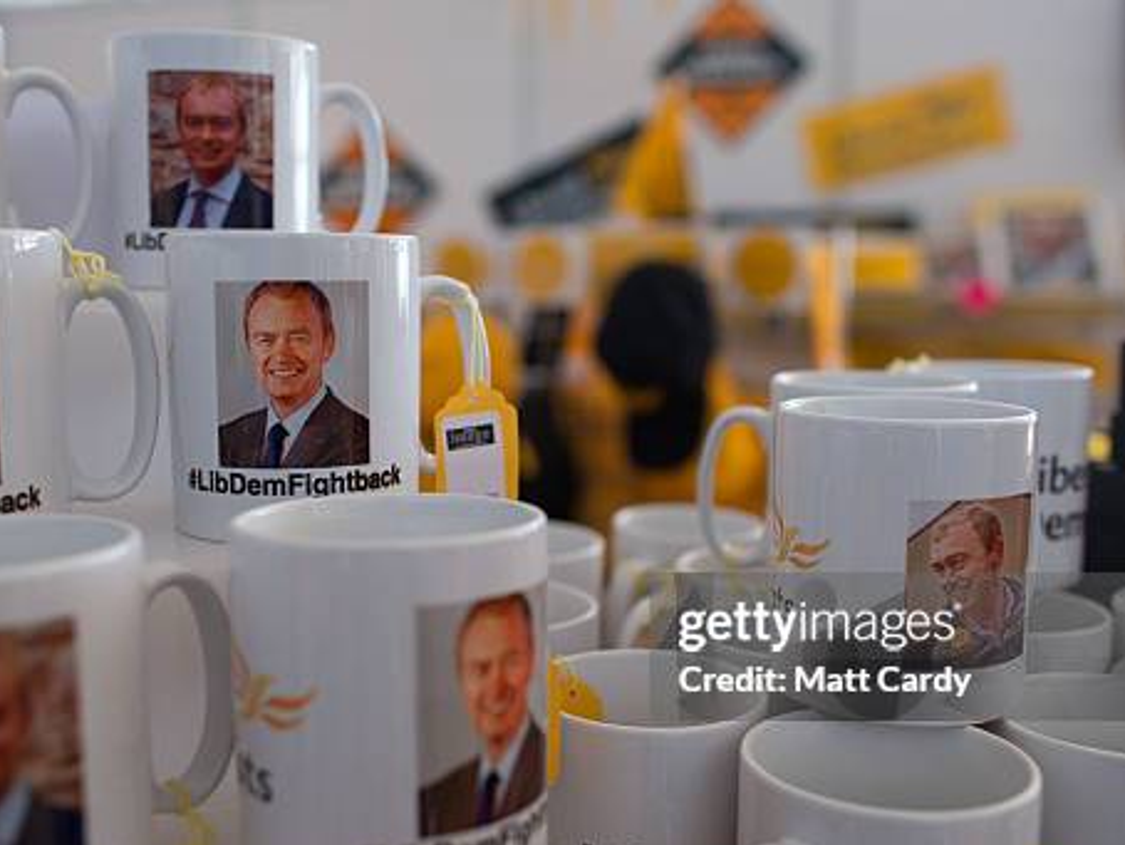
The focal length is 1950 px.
Prompt: Checking: how far is the yellow ribbon at (192, 841) from my camera right now?
Response: 18.4 in

